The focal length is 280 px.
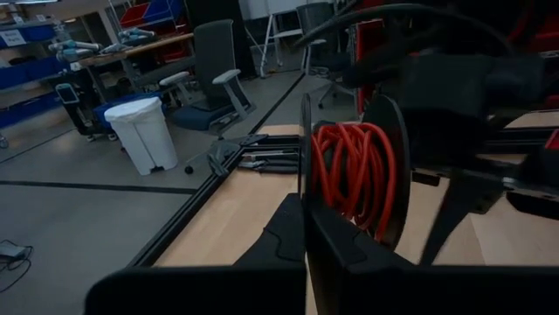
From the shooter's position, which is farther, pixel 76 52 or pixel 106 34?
pixel 106 34

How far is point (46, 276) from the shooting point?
1.644 meters

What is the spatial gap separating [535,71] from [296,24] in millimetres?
5186

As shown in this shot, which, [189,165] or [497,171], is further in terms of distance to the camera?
[189,165]

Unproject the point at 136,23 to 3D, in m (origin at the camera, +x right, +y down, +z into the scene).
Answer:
(-2.151, -2.031, 4.164)

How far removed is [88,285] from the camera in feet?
4.951

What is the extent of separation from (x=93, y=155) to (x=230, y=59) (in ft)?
7.425

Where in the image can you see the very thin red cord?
(355, 171)

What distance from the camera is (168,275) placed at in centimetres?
3.5

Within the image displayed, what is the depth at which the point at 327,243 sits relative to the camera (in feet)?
0.239

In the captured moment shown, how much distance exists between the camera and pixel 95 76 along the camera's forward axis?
316.0 cm

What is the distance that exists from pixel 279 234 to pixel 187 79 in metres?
2.540

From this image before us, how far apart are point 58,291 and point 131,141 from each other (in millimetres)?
1210

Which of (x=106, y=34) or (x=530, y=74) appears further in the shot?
(x=106, y=34)

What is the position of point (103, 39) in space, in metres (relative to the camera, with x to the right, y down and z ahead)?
(-3.012, -2.032, 4.735)

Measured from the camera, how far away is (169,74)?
10.788ft

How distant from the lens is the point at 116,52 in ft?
9.902

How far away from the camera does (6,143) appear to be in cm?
391.6
